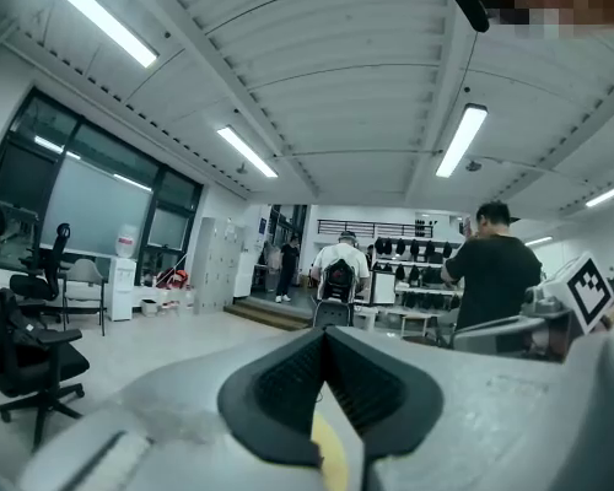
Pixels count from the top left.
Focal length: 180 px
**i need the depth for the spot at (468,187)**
2.50 m

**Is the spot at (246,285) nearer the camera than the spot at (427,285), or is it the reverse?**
The spot at (427,285)

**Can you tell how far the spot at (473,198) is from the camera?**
2.80 m

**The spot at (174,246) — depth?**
3.18 m

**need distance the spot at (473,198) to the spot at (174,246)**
5.88 m

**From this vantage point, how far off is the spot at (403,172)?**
2.62 m

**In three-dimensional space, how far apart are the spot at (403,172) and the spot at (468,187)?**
1.29 m

